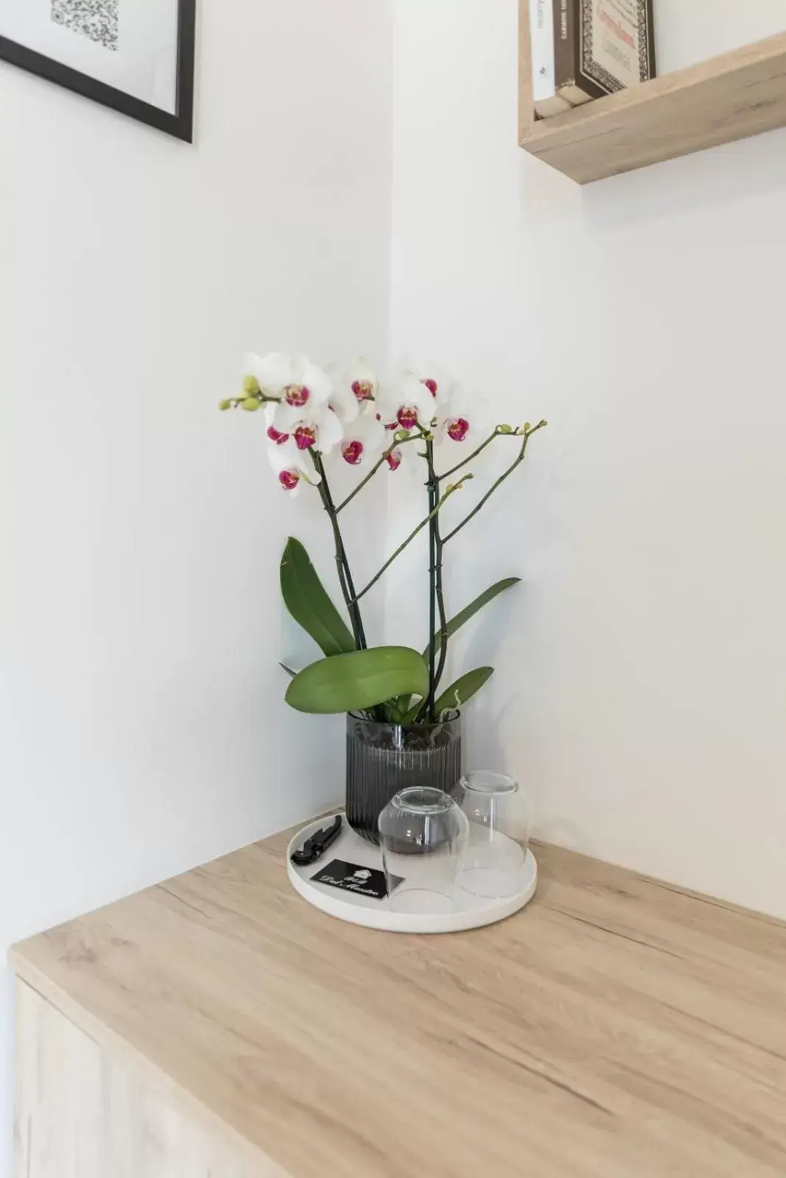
What's your best estimate of how long the black business card is?
a: 3.5 inches
b: 1.8 inches
a
What's your best estimate of how long the white round tray is?
a: 9.8 inches
b: 5.1 inches
a
What's your best estimate of how long the orchid plant is?
a: 15.8 inches
b: 5.4 inches
c: 9.2 inches
d: 3.1 inches
a
What's your best estimate of how long the dark gray ribbed pot is?
a: 8.6 inches
b: 5.9 inches
b
What's your best estimate of how long the glass candle holder at pixel x=422, y=850 is?
a: 5.3 inches
b: 11.1 inches
c: 23.3 inches
d: 2.5 inches
a
What does the glass candle holder at pixel x=422, y=850 measure across?
a: 3.4 inches
b: 2.1 inches
a
What is the depth value of the orchid plant?
a: 33.1 inches
b: 46.6 inches
c: 16.7 inches
d: 23.5 inches
b
